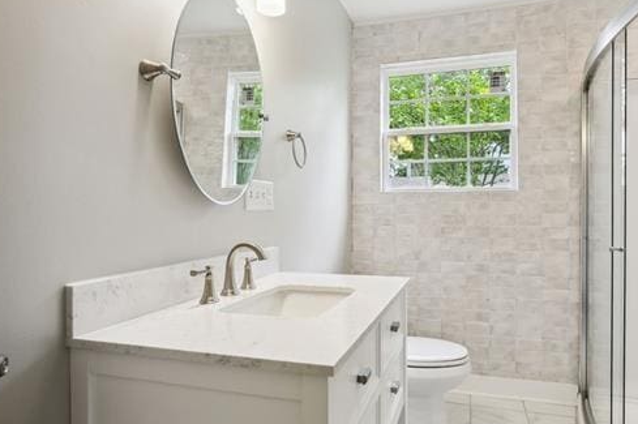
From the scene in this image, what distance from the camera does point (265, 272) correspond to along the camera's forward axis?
1652 millimetres

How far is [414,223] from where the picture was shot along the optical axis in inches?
105

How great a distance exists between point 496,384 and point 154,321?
2225mm

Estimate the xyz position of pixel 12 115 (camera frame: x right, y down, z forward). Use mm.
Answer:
(-547, -173, 810)

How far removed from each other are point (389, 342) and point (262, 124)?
0.95 meters

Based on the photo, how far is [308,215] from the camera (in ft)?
7.01

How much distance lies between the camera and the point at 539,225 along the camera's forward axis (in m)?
2.38

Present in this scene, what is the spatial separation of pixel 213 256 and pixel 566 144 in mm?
2105

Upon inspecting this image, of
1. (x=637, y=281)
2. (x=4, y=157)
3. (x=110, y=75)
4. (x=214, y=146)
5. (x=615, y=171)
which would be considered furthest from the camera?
(x=637, y=281)

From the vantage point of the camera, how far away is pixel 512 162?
2.50 metres

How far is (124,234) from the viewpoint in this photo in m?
1.05

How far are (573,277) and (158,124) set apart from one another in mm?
2327

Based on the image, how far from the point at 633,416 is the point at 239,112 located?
2526 millimetres

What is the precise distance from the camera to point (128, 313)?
101cm

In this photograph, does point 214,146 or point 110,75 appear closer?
point 110,75

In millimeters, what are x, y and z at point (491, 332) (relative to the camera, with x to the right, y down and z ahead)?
(1069, 743, 2468)

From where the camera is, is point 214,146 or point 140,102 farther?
point 214,146

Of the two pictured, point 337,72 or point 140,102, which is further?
point 337,72

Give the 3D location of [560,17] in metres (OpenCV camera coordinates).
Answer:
(1.43, -1.15, 2.36)

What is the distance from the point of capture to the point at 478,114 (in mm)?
2609

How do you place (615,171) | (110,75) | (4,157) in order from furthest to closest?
1. (615,171)
2. (110,75)
3. (4,157)

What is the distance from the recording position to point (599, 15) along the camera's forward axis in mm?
2288

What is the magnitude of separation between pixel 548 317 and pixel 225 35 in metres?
2.27
